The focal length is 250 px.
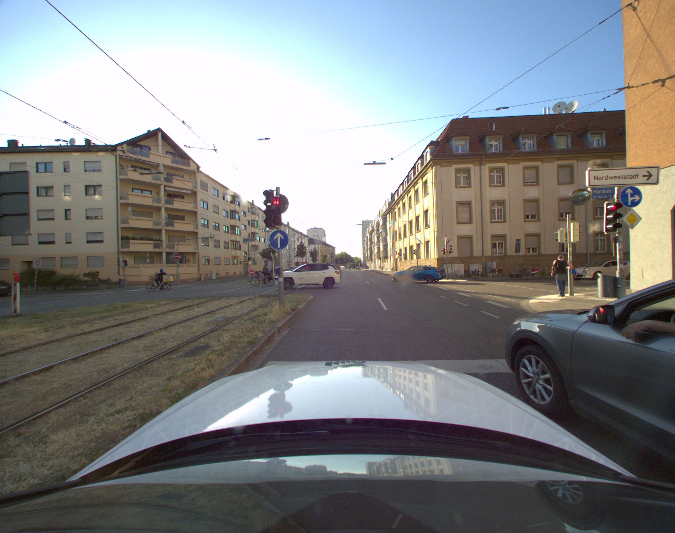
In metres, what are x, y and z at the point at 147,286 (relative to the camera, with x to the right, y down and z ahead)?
(-21.68, 2.39, 28.13)

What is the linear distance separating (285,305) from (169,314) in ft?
12.6

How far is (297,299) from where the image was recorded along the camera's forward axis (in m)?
10.4

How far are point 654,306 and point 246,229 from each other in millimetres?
56233

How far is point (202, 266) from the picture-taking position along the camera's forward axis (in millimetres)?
36831

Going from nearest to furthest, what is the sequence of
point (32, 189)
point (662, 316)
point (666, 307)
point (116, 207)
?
point (662, 316) < point (666, 307) < point (32, 189) < point (116, 207)

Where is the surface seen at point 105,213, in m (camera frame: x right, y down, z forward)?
(-27.78, -5.99, 29.63)

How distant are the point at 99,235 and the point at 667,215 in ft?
145

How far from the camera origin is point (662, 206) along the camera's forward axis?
24.9 feet

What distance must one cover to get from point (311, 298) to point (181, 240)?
31672 mm

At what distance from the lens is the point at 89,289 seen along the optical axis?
26037mm

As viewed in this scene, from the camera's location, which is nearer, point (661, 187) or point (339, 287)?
point (661, 187)

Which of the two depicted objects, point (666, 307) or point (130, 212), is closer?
point (666, 307)

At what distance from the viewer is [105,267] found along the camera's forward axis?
1165 inches

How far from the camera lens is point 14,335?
19.4 ft

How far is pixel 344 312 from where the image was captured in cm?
811

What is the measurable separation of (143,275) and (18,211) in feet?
87.8

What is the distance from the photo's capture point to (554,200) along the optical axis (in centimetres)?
2467

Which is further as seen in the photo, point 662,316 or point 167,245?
point 167,245

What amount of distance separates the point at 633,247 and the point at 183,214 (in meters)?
41.5

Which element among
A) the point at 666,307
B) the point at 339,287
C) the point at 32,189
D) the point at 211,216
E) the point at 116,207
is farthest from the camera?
the point at 211,216

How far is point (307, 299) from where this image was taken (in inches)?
397

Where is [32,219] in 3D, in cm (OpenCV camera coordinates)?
(-886, -130, 723)
